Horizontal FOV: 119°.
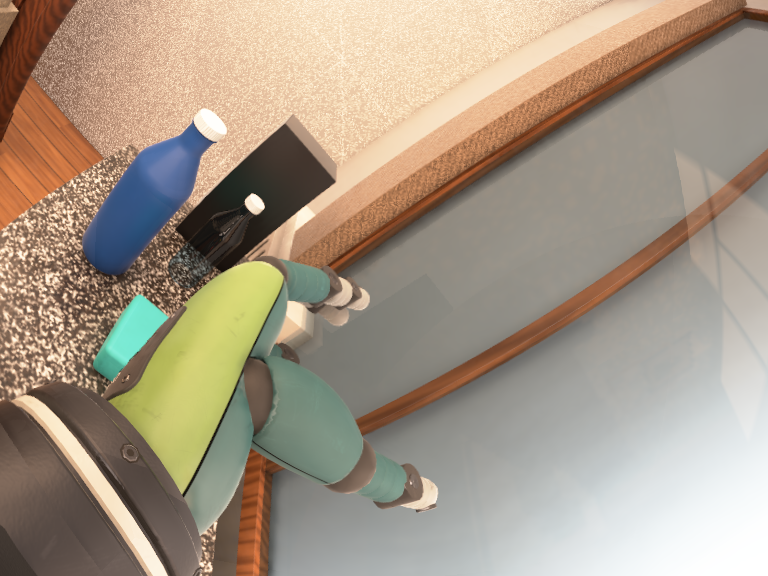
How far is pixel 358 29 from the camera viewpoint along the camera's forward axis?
142.3 cm

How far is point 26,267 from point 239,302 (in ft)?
1.806

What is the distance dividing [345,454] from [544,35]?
6.863ft

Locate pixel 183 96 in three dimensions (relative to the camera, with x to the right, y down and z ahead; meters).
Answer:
(-1.001, -0.956, 1.482)

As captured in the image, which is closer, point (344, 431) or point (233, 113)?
point (344, 431)

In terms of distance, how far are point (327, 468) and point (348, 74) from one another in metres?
1.807

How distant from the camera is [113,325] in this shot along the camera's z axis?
1.566ft

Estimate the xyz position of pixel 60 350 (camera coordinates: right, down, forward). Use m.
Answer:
(-0.450, 0.087, 0.369)

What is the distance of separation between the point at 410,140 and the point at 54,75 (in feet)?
6.674

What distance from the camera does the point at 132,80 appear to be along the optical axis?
53.92 inches

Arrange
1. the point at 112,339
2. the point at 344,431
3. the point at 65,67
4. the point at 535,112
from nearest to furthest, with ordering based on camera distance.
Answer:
the point at 344,431 < the point at 112,339 < the point at 535,112 < the point at 65,67

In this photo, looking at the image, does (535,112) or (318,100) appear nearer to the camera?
(535,112)

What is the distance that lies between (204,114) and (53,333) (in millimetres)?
377

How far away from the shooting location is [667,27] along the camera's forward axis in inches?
24.56

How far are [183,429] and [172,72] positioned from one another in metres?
1.996

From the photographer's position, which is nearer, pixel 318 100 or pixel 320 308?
pixel 320 308

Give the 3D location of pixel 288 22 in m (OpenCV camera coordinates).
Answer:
(-0.442, -1.229, 1.362)

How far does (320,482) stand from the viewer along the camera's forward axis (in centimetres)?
10.7

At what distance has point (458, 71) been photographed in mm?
1582

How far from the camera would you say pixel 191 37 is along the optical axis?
4.320ft

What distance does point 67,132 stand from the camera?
4.440 ft

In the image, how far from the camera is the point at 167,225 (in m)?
0.717

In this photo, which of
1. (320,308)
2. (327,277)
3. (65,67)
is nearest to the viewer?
(327,277)
